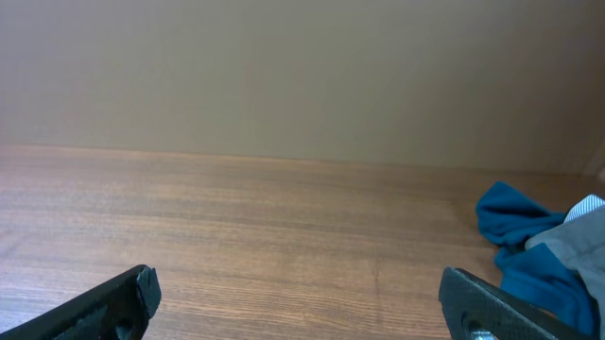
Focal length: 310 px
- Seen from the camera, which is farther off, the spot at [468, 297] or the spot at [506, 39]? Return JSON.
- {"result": "spot at [506, 39]"}
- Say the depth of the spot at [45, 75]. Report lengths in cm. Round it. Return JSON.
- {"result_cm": 59}
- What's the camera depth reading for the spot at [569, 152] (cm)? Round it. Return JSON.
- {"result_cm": 59}
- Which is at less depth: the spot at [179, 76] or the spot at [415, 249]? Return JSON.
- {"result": "spot at [415, 249]"}
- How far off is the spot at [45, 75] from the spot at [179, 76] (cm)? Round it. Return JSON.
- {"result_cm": 27}
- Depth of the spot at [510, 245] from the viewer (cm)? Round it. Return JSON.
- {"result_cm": 38}
